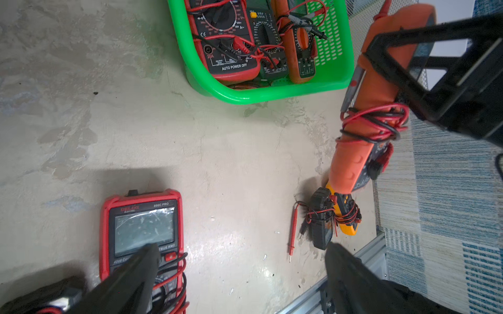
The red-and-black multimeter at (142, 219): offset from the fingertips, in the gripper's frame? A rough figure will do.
0.11 m left, 0.06 m down and 0.08 m forward
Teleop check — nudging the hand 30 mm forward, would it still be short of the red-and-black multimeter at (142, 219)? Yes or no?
yes
